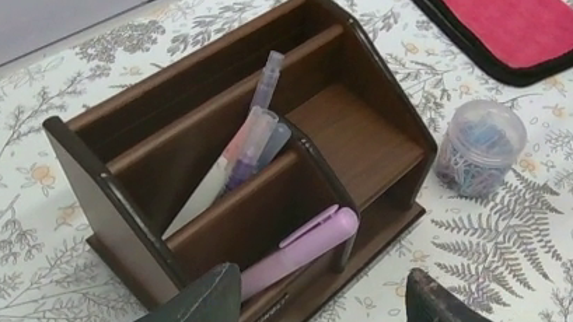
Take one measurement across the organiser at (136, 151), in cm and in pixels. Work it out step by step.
True size ≈ 22.0 cm
Edge pixels: (112, 269), (398, 86)
Apparent size = √((398 - 112)² + (269 - 86)²) = 340 px
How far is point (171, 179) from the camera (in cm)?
30.5
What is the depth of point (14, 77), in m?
0.460
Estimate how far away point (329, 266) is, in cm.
36.7
